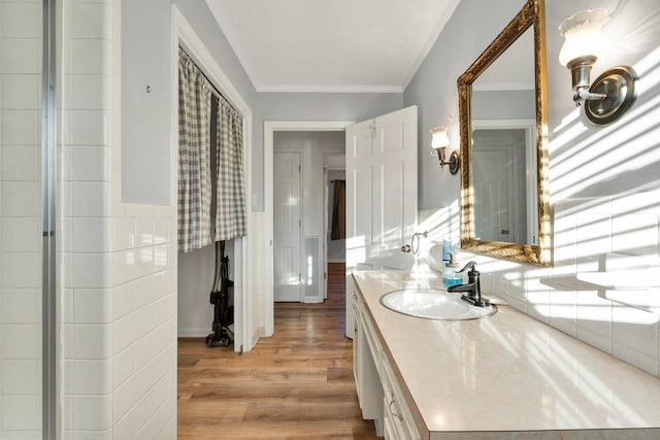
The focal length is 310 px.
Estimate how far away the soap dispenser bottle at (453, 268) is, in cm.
151.5
